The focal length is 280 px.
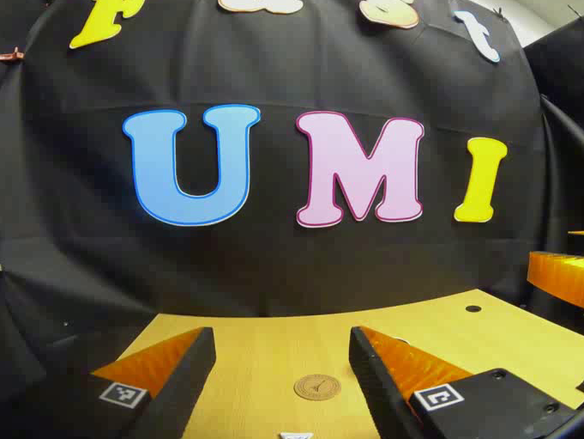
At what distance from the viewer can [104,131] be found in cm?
54.1

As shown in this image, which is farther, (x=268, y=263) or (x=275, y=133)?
(x=268, y=263)

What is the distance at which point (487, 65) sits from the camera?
596 mm

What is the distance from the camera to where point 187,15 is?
497mm

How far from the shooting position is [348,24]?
0.557 m

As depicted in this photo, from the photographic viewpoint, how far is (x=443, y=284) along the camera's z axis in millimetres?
826

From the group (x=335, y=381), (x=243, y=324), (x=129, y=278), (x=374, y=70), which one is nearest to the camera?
(x=335, y=381)

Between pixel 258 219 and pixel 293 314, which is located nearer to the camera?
pixel 258 219

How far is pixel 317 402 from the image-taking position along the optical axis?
412 mm

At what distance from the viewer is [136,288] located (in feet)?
2.229

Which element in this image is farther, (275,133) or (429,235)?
(429,235)

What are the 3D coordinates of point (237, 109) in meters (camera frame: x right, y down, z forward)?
(-0.124, -0.288, 0.581)

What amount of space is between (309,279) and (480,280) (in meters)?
0.687

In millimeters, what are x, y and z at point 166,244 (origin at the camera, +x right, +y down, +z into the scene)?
(-323, 76, 656)

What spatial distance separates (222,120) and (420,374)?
2.072 feet

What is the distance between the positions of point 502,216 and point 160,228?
109.6 centimetres

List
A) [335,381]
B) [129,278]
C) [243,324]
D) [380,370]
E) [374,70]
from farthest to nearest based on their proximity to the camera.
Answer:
[243,324] > [129,278] > [374,70] > [335,381] > [380,370]

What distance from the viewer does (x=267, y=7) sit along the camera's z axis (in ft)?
1.718

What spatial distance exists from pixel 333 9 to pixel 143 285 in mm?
1031

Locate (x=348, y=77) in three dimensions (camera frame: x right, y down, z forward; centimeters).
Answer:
(14.6, -40.5, 60.1)

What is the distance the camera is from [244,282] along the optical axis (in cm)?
72.2

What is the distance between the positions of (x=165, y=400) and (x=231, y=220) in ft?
1.981

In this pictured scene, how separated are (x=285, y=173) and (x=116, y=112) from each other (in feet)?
1.547
